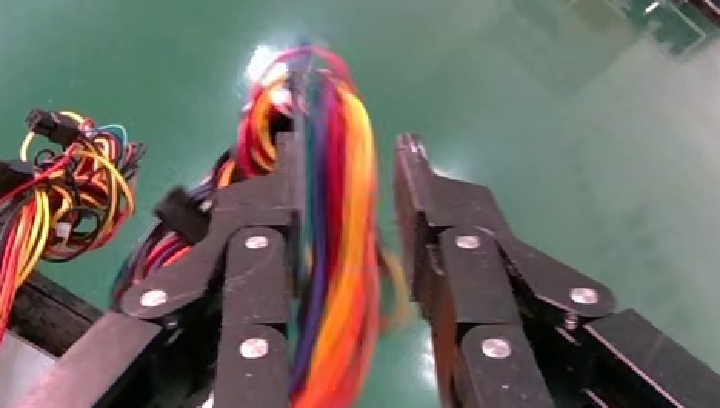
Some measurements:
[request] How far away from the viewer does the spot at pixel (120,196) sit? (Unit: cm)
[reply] 30.1 centimetres
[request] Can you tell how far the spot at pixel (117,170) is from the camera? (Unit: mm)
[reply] 300 millimetres
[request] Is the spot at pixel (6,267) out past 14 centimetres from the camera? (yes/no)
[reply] Yes
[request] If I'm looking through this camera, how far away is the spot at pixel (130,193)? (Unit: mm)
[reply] 301 millimetres
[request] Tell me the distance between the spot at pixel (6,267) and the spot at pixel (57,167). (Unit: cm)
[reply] 7.8 centimetres
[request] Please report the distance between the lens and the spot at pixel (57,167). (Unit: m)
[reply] 0.275 metres
